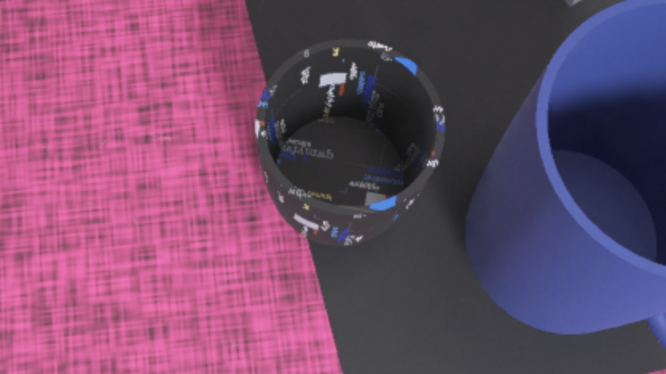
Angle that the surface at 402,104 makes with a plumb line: 3 deg
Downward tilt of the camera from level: 71 deg
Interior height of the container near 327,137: 6.0 cm
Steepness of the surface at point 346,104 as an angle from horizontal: 83 deg
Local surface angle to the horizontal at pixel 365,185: 0 deg
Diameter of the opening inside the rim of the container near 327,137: 6.6 cm
